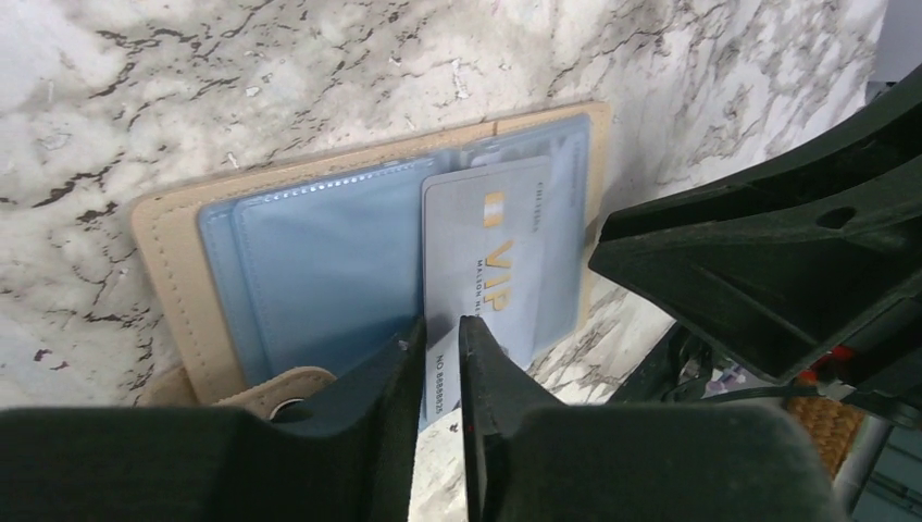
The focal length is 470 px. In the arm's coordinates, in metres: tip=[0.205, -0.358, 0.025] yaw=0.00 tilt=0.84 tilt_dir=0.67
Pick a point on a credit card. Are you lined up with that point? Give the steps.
Credit card: at (485, 200)
Spot straight below the gripper: (428, 317)
Gap right in the image ~ 0.024 m
Gap up in the image ~ 0.035 m
Image right, in the arm's axes = (cos(yaw), sin(yaw)) = (cos(0.00), sin(0.00)) = (1.000, 0.000)
Image up, in the arm's axes = (-sin(yaw), cos(yaw)) = (0.000, 1.000)
Move = gap right * image right + gap up * image up = 0.024 * (1.000, 0.000) + 0.035 * (0.000, 1.000) = (0.024, 0.035) m
New position = tip + move = (0.205, -0.358) + (0.024, 0.035) = (0.229, -0.323) m
Length of the move = sqrt(0.024**2 + 0.035**2) = 0.042 m
Lined up (within 0.02 m)? 0.042 >= 0.02, so no
